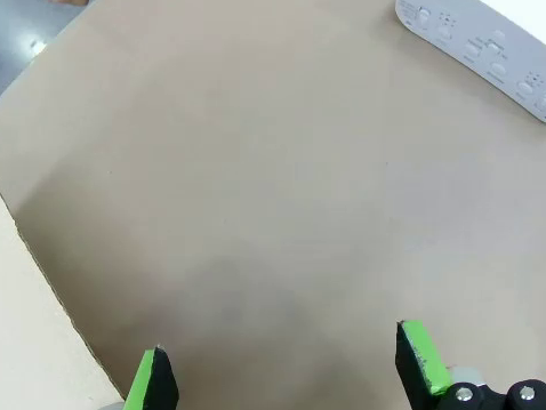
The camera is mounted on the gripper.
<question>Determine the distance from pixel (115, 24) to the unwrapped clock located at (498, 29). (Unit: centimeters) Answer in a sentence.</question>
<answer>I get 27.6 centimeters.</answer>
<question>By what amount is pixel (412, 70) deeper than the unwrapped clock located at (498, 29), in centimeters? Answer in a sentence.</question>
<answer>It's 6.6 centimeters farther away.</answer>
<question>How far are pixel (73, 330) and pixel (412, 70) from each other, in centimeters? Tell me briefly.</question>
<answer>Roughly 25.2 centimeters.</answer>
